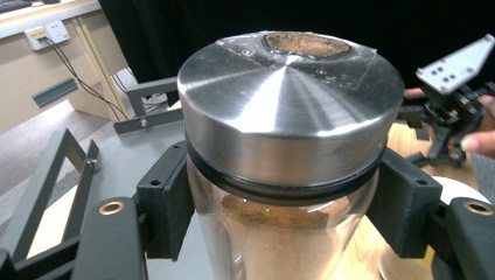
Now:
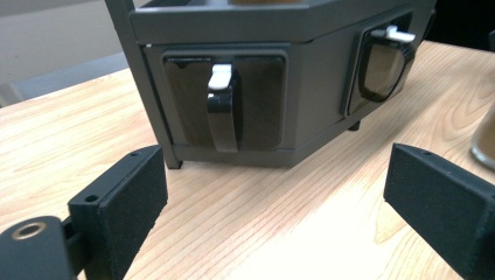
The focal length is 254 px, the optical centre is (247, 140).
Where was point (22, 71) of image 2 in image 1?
out of view
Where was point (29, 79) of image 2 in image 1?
out of view
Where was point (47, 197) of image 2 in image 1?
out of view
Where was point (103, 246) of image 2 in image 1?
on the gripper
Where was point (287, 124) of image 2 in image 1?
out of view
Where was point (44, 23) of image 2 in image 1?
out of view
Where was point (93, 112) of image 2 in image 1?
out of view
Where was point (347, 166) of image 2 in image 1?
out of view
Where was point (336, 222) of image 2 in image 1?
out of view
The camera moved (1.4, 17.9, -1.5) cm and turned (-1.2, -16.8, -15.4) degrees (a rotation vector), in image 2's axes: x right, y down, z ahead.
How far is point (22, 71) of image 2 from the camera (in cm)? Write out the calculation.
Same point in image 1: out of view, so can't triangulate
Depth by eye ≈ 106.2 cm
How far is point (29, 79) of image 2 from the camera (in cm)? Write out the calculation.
Same point in image 1: out of view, so can't triangulate
Depth by eye ≈ 110.9 cm
